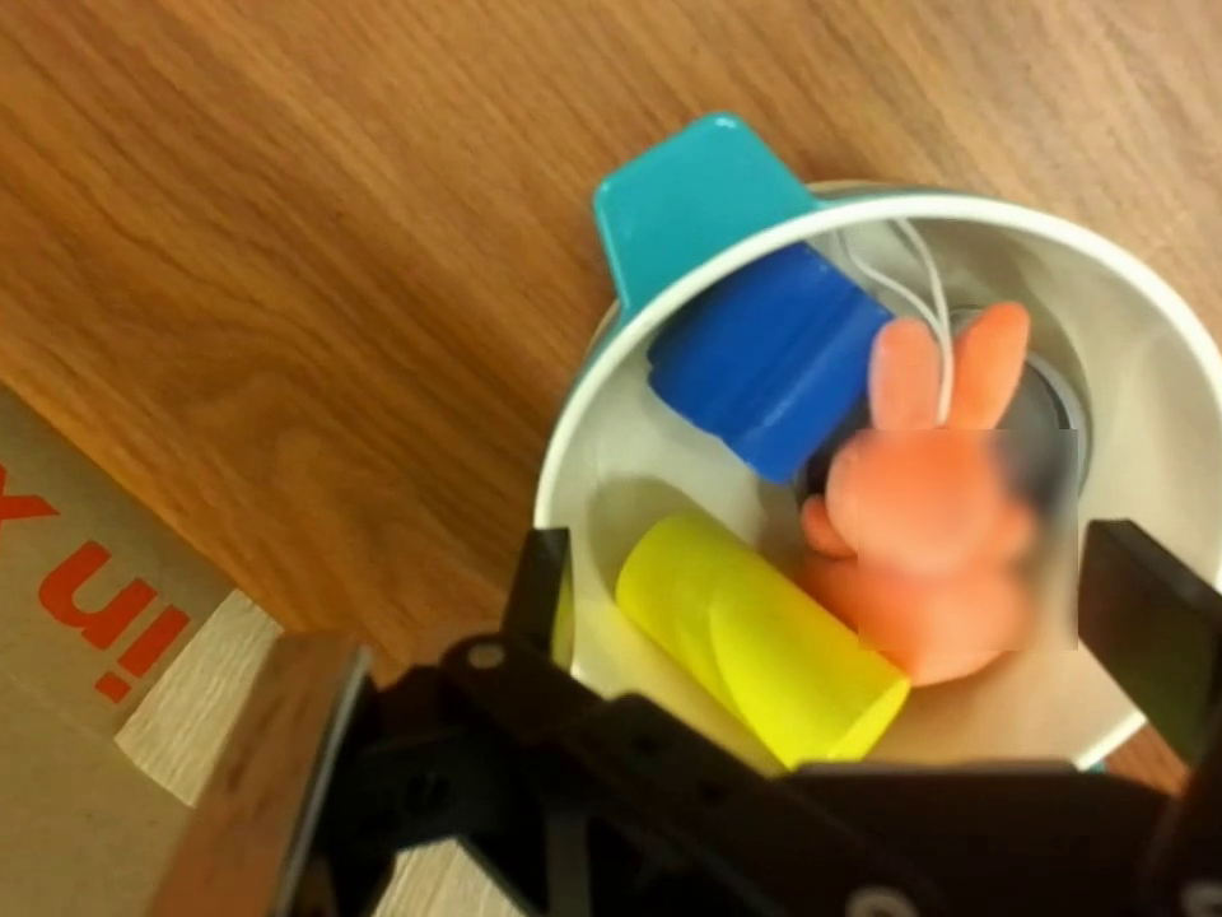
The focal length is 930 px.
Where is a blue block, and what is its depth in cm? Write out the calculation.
Pixel: (760, 354)
Endpoints: (707, 432), (837, 270)
Size in pixels = sqrt((837 - 707)^2 + (432 - 270)^2) = 208 px
Real size: about 3.8 cm
Depth = focal length * real size / size in pixels = 930 * 3.8 / 208 = 17.0 cm
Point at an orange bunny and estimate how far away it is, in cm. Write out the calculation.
Pixel: (919, 530)
Endpoints: (912, 680), (925, 326)
Size in pixels = sqrt((925 - 912)^2 + (680 - 326)^2) = 354 px
Real size: about 7.2 cm
Depth = focal length * real size / size in pixels = 930 * 7.2 / 354 = 18.9 cm
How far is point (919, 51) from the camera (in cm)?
19.4
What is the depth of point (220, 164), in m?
0.200
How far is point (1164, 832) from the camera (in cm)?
7.6
